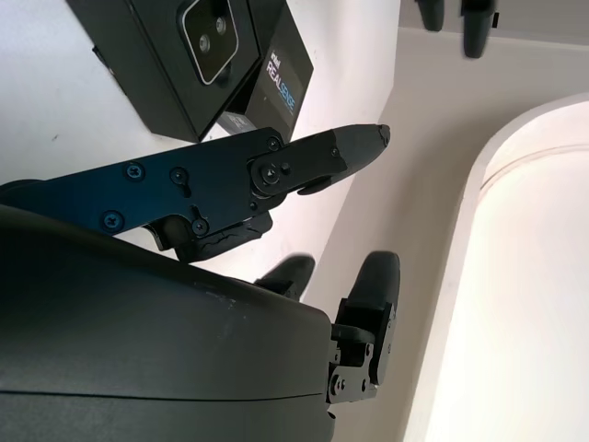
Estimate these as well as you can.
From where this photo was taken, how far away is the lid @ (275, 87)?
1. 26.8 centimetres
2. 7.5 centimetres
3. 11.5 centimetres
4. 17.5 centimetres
1
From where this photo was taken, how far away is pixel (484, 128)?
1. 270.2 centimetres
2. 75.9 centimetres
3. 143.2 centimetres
2
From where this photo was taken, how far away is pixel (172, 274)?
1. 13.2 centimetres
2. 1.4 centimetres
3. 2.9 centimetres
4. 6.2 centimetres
4
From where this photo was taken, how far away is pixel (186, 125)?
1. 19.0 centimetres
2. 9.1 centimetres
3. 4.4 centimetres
1
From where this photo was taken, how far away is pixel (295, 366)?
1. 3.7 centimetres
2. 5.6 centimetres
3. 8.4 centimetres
3
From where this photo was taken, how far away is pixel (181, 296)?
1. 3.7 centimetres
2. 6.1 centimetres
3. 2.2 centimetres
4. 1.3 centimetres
2
